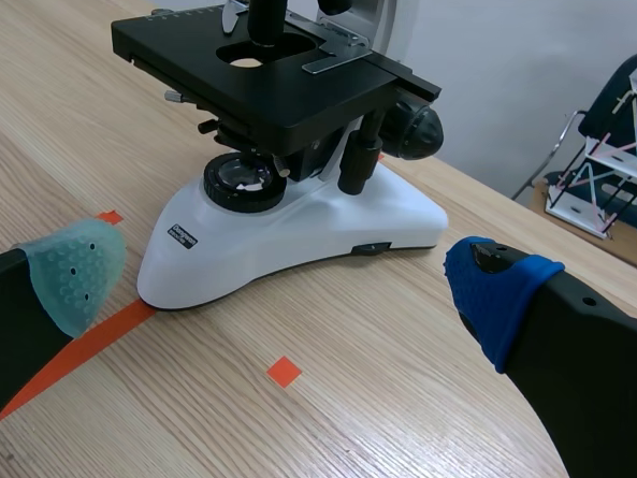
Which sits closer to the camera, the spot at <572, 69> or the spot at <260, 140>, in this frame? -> the spot at <260, 140>
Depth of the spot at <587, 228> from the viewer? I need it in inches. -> ~42.6 in
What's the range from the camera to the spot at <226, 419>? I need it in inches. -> ~11.2 in
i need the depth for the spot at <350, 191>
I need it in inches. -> ~13.6 in
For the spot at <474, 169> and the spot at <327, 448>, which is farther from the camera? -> the spot at <474, 169>
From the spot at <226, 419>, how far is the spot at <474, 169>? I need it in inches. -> ~57.7 in
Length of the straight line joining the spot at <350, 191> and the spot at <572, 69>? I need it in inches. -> ~51.1 in
